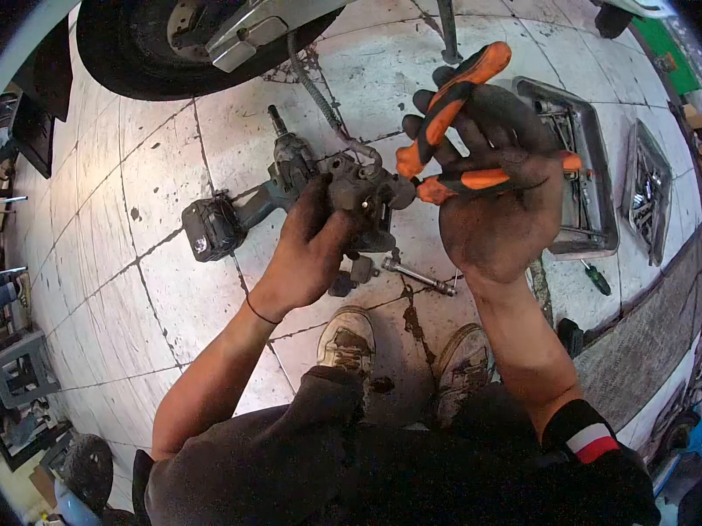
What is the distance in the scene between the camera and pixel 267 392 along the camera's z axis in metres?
0.55

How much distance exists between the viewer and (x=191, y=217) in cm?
43.8

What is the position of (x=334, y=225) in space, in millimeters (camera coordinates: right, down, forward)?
(-12, -29, 206)

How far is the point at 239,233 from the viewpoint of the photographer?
459 millimetres

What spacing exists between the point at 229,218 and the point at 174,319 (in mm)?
319

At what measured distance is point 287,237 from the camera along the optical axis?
0.23m

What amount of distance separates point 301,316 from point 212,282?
8.27 inches

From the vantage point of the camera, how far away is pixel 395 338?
0.51 metres

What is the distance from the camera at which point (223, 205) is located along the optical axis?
0.45 m

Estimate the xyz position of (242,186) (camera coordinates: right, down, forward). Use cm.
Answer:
(-22.0, -15.6, 50.2)

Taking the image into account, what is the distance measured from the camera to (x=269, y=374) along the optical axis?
0.54 m

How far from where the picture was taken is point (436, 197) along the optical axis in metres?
0.18

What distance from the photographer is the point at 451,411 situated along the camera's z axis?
43.7cm

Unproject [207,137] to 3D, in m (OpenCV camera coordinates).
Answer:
(-0.319, -0.285, 0.494)
